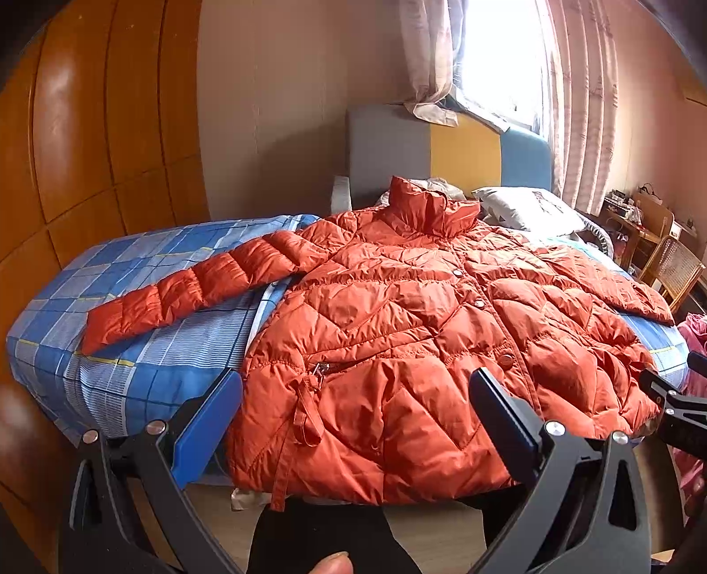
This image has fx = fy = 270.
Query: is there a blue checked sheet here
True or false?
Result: True.
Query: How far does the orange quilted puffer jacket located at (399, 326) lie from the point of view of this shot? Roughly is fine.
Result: 297 mm.
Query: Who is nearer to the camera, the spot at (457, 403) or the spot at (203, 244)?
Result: The spot at (457, 403).
